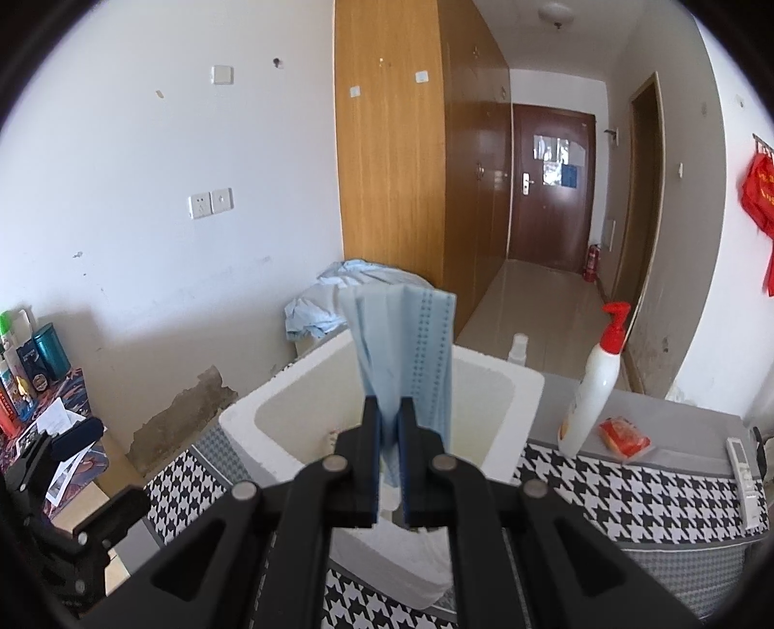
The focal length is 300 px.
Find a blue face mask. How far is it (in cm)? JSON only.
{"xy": [401, 326], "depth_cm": 11.4}
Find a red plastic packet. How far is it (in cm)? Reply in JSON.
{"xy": [619, 433], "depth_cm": 29.2}
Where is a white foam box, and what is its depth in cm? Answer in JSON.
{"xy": [278, 428], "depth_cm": 20.4}
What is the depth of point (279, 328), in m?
1.344
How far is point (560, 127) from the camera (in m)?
2.409
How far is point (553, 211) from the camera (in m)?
2.968
